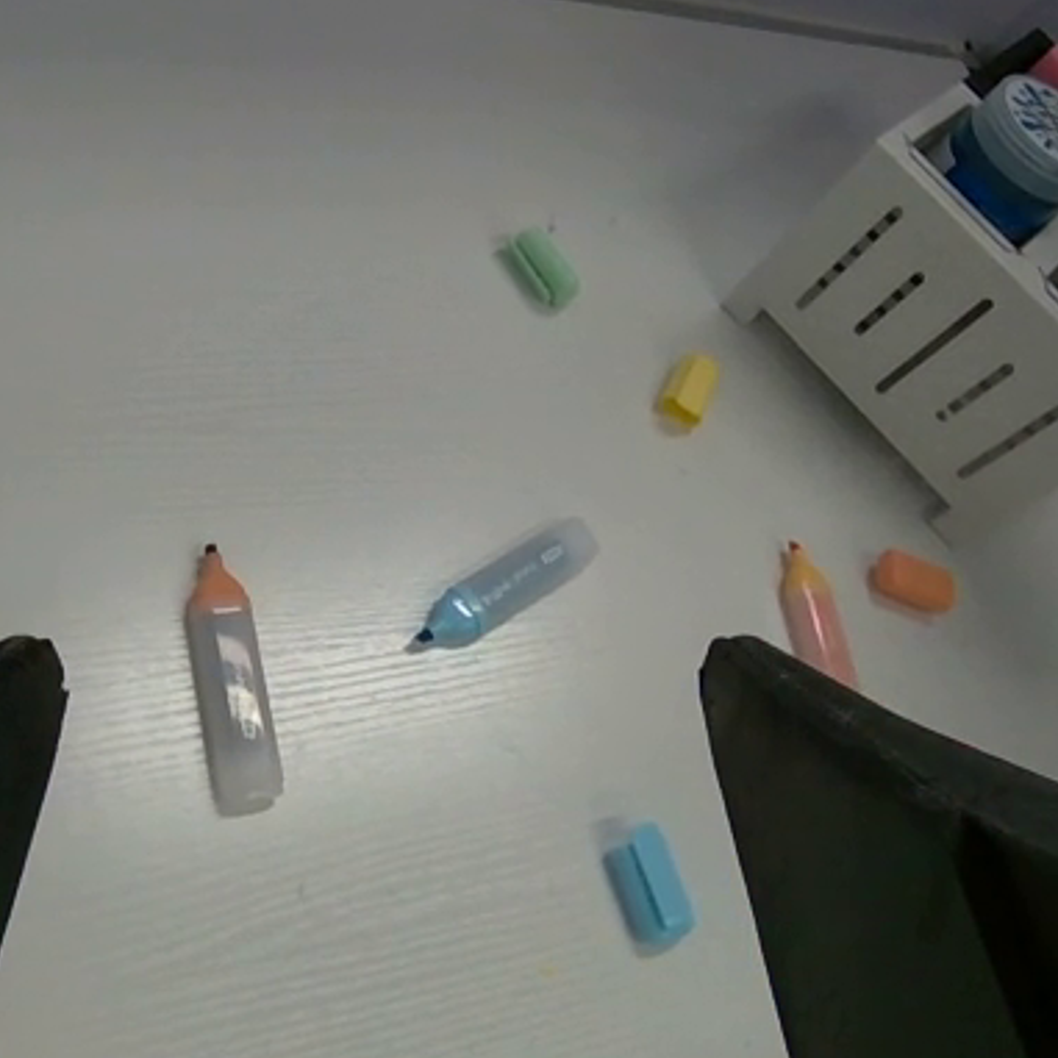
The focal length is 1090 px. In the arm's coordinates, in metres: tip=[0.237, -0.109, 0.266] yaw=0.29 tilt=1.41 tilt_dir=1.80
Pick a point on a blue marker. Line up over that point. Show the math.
Blue marker: at (509, 584)
Spot straight below the gripper: (143, 945)
Offset right in the picture ~ 0.135 m
Offset up in the picture ~ 0.151 m
Picture right, in the arm's axes = (cos(yaw), sin(yaw)) = (cos(0.29), sin(0.29)) = (0.958, 0.286)
Picture up, in the arm's axes = (-sin(yaw), cos(yaw)) = (-0.286, 0.958)
Move = offset right * picture right + offset up * picture up = 0.135 * (0.958, 0.286) + 0.151 * (-0.286, 0.958) = (0.086, 0.183) m
Goal = tip + move = (0.237, -0.109) + (0.086, 0.183) = (0.323, 0.074) m
Length of the move = sqrt(0.086**2 + 0.183**2) = 0.202 m
Lined up to begin with (within 0.02 m)? 0.202 >= 0.02, so no
